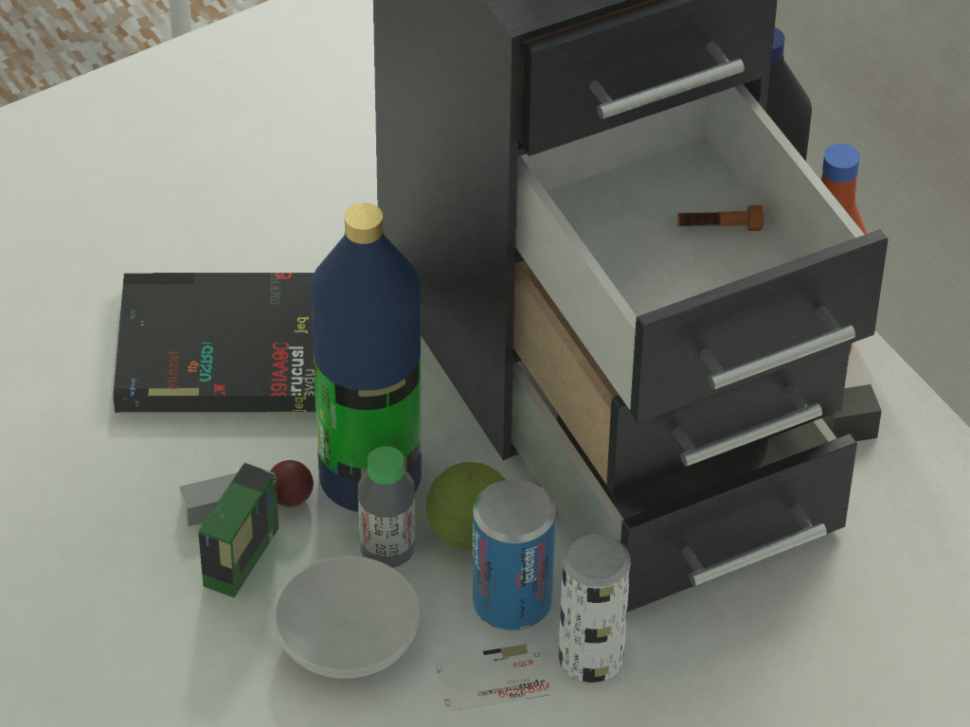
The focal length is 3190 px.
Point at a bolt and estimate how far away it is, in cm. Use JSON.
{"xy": [725, 218], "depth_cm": 257.7}
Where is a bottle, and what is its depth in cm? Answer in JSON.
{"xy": [365, 355], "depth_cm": 256.0}
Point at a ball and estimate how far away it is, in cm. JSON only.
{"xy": [293, 483], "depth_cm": 268.1}
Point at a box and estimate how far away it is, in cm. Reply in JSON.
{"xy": [239, 529], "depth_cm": 259.8}
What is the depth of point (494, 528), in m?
2.54
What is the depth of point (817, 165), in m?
3.20
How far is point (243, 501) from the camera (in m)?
2.62
